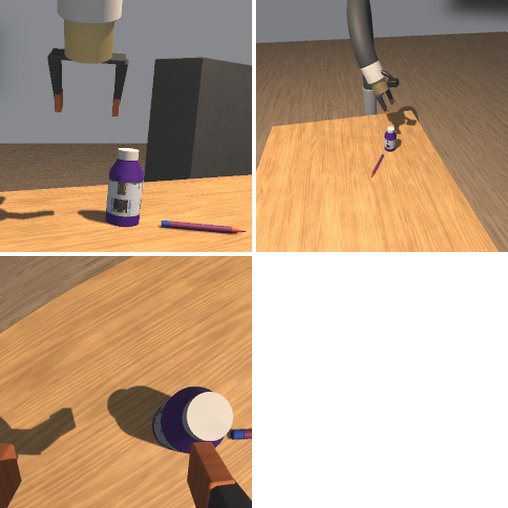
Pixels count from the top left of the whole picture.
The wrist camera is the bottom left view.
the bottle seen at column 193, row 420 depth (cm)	15.6
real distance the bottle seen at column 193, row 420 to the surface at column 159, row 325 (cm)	15.1
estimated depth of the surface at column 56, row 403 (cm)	26.4
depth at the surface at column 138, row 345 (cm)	27.7
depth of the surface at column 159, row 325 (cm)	28.2
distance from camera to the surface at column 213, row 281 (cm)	29.5
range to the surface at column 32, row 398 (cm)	26.4
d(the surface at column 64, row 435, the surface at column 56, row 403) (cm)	3.3
